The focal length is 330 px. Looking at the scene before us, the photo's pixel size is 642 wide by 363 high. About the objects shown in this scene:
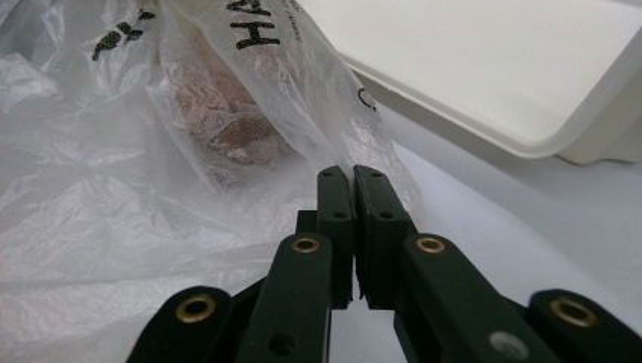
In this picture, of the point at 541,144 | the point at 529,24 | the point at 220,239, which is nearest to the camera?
the point at 541,144

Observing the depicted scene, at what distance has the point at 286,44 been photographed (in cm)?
13.4

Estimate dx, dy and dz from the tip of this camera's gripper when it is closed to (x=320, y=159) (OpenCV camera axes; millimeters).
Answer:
(-9, -15, 23)

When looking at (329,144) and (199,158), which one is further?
(199,158)

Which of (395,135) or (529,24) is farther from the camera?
(529,24)

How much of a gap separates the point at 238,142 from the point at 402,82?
94 millimetres

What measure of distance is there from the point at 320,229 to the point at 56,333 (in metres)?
0.106

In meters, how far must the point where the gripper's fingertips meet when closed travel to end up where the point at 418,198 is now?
0.047

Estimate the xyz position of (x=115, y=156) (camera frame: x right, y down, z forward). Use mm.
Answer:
(-115, -14, 183)

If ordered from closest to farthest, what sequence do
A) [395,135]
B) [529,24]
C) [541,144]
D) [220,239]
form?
[541,144]
[220,239]
[395,135]
[529,24]

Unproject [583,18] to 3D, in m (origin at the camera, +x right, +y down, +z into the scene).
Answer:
(0.169, -0.104, 0.210)

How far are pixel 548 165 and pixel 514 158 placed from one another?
0.015 m

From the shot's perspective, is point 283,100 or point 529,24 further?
point 529,24

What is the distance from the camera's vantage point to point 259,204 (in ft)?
0.526

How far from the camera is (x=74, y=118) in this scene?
0.201 metres

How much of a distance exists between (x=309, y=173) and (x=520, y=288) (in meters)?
0.100

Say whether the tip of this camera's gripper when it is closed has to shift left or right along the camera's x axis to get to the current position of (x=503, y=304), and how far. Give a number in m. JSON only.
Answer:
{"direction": "right", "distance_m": 0.021}

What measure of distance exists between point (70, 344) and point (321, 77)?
132 millimetres

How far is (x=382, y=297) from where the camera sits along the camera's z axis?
8.0 centimetres

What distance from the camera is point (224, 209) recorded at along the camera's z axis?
161mm

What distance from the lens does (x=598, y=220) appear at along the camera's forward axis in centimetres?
13.2

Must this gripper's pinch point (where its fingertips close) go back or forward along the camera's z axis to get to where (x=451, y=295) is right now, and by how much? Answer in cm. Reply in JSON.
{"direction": "back", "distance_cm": 5.6}

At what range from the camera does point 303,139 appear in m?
0.135

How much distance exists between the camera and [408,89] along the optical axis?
17.3cm

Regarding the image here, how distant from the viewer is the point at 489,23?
219mm

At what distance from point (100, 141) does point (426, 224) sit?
0.606 ft

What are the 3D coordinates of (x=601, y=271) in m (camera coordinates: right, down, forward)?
(0.104, 0.033, 0.121)
